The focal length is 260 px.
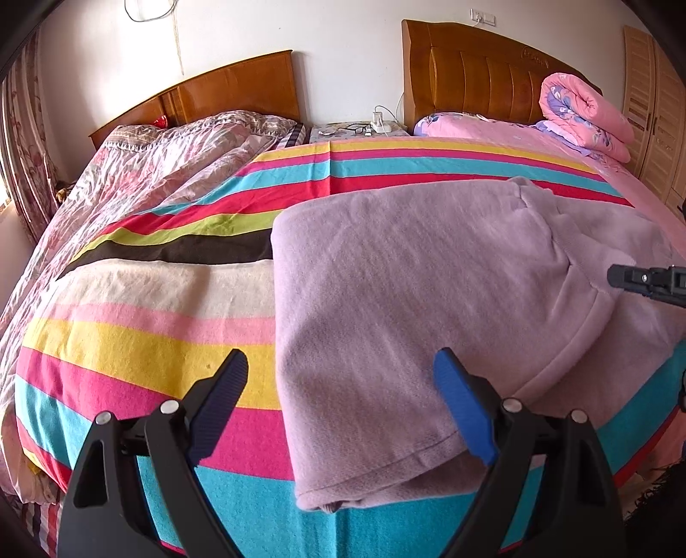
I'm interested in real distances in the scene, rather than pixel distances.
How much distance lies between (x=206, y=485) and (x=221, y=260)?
190 mm

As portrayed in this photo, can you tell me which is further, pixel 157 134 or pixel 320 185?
pixel 157 134

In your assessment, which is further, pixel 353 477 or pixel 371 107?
pixel 371 107

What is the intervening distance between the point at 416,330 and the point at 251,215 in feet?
0.755

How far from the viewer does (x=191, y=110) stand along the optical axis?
1.103 metres

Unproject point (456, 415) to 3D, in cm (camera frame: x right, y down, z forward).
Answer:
(4.6, 5.2, 8.8)

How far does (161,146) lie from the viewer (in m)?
0.975

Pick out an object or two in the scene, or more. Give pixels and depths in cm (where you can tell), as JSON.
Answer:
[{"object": "striped bedspread", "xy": [142, 335], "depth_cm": 16.3}, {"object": "rolled pink quilt", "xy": [583, 116]}, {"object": "wardrobe", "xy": [656, 107]}, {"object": "floral quilt", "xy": [163, 172]}, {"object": "nightstand", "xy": [356, 129], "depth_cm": 117.9}]

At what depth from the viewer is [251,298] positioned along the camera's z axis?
198 millimetres

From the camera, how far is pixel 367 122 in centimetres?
126.2

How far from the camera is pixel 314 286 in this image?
6.32 inches

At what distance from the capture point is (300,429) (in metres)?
0.110

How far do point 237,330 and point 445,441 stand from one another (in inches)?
5.95

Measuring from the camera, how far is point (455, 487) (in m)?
0.092

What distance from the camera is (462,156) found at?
0.374 m

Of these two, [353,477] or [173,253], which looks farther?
[173,253]

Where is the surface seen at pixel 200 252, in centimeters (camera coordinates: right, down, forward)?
(-14.1, -3.0, 23.6)

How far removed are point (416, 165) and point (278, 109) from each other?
1249 millimetres
